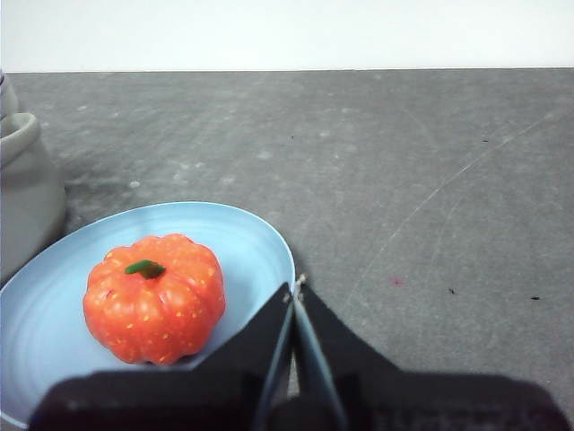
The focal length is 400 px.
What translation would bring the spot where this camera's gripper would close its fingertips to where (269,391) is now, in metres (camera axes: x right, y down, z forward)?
(-0.005, 0.009, -0.053)

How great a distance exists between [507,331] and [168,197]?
0.315 metres

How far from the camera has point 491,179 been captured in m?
0.391

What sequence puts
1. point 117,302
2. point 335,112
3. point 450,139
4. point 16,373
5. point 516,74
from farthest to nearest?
point 516,74 → point 335,112 → point 450,139 → point 16,373 → point 117,302

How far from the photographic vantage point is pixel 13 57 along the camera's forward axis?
0.851 metres

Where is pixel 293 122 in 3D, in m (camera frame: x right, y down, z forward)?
(-0.001, -0.123, 0.542)

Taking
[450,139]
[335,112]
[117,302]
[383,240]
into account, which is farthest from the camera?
[335,112]

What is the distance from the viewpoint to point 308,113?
566mm

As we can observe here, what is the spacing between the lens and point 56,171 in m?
0.350

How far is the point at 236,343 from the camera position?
0.288 ft

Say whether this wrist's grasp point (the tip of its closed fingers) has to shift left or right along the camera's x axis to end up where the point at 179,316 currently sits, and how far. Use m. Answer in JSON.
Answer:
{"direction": "left", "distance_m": 0.062}

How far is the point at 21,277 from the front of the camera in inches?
11.25

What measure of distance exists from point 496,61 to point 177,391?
2.502 ft

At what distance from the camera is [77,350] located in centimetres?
25.9

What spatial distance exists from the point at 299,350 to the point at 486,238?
261mm

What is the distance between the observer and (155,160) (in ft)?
1.564

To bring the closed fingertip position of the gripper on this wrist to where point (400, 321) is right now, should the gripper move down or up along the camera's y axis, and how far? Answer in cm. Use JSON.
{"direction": "down", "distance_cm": 4.4}

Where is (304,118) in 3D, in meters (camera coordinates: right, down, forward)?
(0.014, -0.130, 0.552)

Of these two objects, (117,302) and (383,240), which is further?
(383,240)

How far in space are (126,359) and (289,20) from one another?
0.640 metres

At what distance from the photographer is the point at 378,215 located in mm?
358

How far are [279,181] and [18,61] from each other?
77.3 centimetres

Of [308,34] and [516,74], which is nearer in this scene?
[516,74]

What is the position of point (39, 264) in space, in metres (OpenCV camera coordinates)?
(-0.187, 0.037, 0.298)

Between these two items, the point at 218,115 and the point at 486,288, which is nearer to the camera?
the point at 486,288

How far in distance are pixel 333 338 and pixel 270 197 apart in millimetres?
309

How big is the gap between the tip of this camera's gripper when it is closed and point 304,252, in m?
0.190
